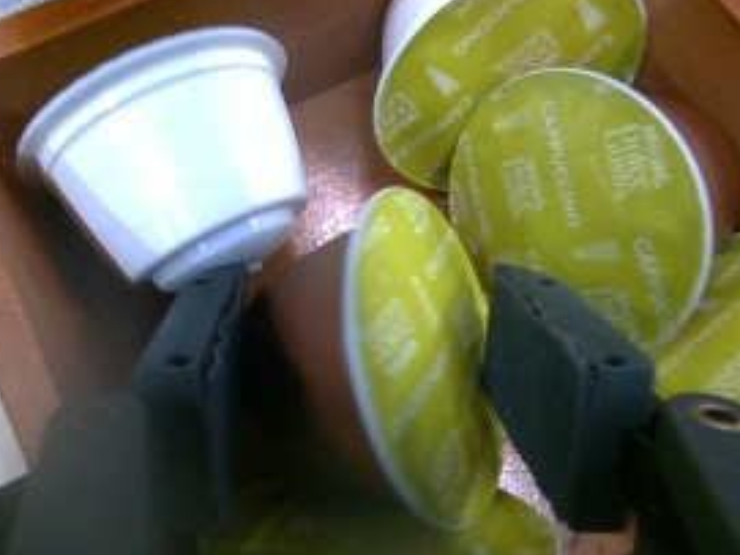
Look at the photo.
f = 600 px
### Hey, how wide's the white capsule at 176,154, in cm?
4.2 cm

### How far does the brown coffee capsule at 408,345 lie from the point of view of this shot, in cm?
8.0 cm

